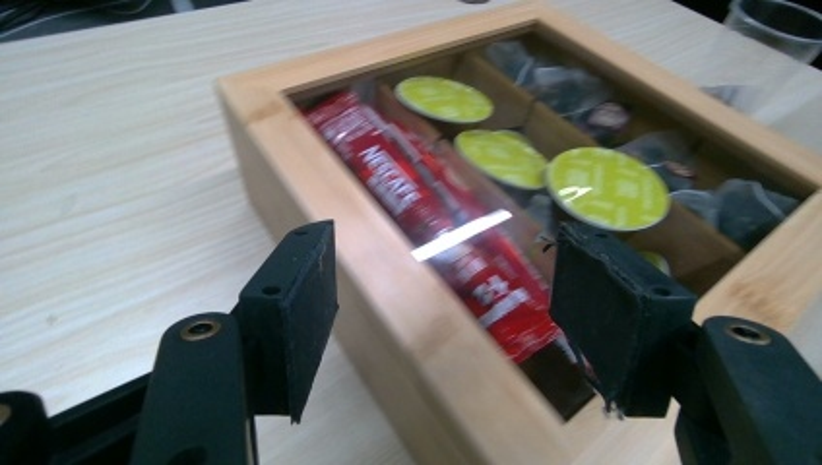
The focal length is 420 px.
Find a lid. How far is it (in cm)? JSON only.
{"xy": [609, 190], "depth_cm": 18.7}
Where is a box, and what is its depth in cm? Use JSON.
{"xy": [470, 413], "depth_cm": 11.6}
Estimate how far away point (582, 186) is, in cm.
18.9
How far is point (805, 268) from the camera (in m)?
0.16
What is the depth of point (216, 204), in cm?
26.5
